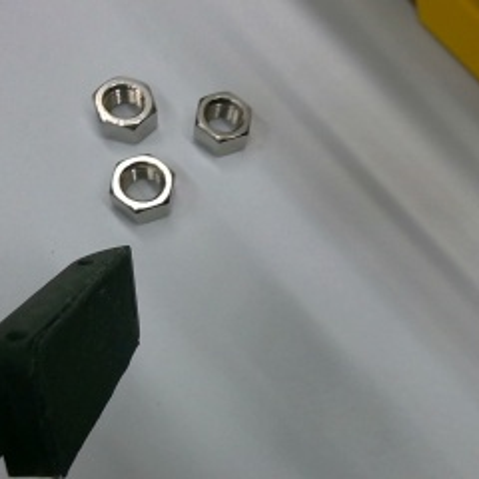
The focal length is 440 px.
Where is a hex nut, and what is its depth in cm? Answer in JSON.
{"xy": [140, 168], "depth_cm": 15.6}
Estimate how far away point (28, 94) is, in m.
0.161
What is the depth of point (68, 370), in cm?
6.8
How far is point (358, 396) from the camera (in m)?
0.155
